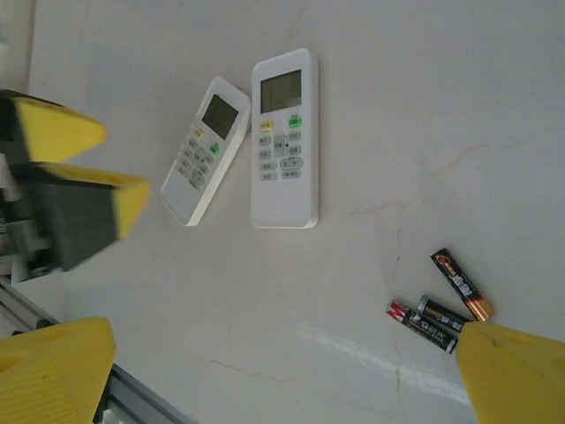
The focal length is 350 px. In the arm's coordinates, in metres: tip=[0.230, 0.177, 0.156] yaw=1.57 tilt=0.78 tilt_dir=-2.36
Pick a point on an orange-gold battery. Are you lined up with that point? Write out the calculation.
Orange-gold battery: at (481, 309)
Going straight down, the gripper lands at: (419, 278)
Gap right in the picture ~ 0.034 m
Gap up in the picture ~ -0.014 m
Picture right, in the arm's axes = (cos(yaw), sin(yaw)) = (cos(1.57), sin(1.57)) = (0.001, 1.000)
Picture up, in the arm's axes = (-sin(yaw), cos(yaw)) = (-1.000, 0.001)
Move = gap right * picture right + gap up * picture up = 0.034 * (0.001, 1.000) + (-0.014) * (-1.000, 0.001) = (0.014, 0.034) m
New position = tip + move = (0.230, 0.177) + (0.014, 0.034) = (0.244, 0.211) m
Length of the move = sqrt(0.014**2 + 0.034**2) = 0.037 m
Lined up (within 0.02 m)? 0.037 >= 0.02, so no
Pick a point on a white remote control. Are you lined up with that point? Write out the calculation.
White remote control: at (221, 125)
Going straight down, the gripper lands at: (419, 278)
Gap right in the picture ~ -0.158 m
Gap up in the picture ~ 0.118 m
Picture right, in the arm's axes = (cos(yaw), sin(yaw)) = (cos(1.57), sin(1.57)) = (0.001, 1.000)
Picture up, in the arm's axes = (-sin(yaw), cos(yaw)) = (-1.000, 0.001)
Move = gap right * picture right + gap up * picture up = -0.158 * (0.001, 1.000) + 0.118 * (-1.000, 0.001) = (-0.118, -0.158) m
New position = tip + move = (0.230, 0.177) + (-0.118, -0.158) = (0.112, 0.019) m
Length of the move = sqrt((-0.118)**2 + (-0.158)**2) = 0.197 m
Lined up (within 0.02 m)? 0.197 >= 0.02, so no
